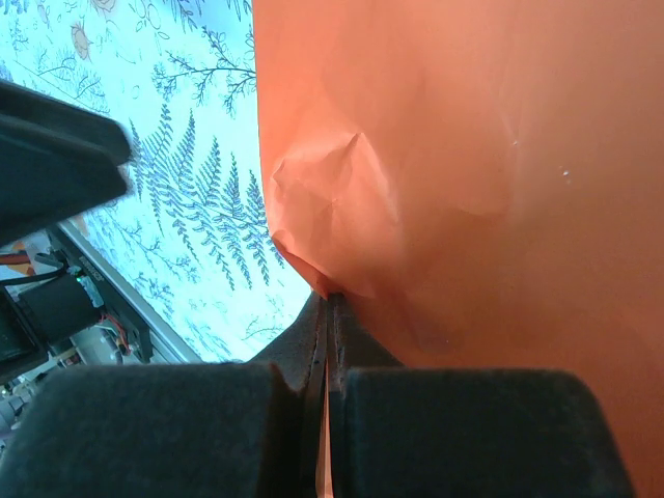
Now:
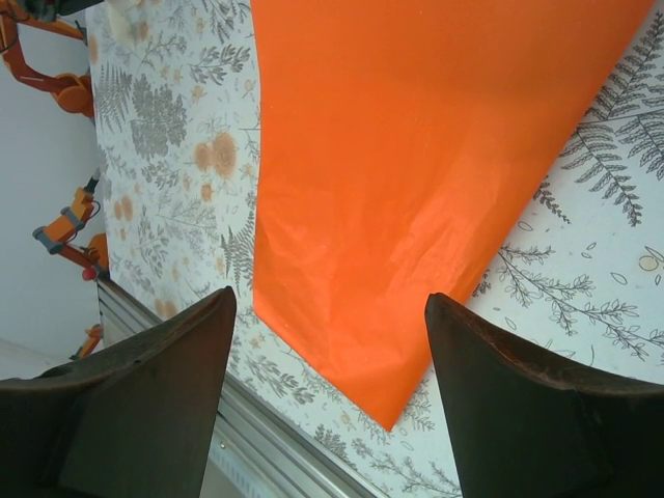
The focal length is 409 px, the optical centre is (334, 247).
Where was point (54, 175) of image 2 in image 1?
out of view
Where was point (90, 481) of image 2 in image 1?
on the gripper
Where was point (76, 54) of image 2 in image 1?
out of view
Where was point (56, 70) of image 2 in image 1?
out of view
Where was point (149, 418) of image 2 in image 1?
on the gripper
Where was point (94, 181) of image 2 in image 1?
out of view
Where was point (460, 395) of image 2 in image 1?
on the gripper
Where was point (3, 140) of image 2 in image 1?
out of view
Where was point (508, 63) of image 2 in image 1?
out of view
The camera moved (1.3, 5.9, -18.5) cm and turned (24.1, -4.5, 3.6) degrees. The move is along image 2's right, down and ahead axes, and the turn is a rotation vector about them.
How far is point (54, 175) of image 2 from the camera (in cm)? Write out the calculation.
In image 1: out of view, so can't triangulate
Depth by eye ≈ 68.4 cm
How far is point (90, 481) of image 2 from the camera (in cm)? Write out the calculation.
In image 1: it moves with the camera, so can't triangulate
Depth by eye ≈ 6.7 cm
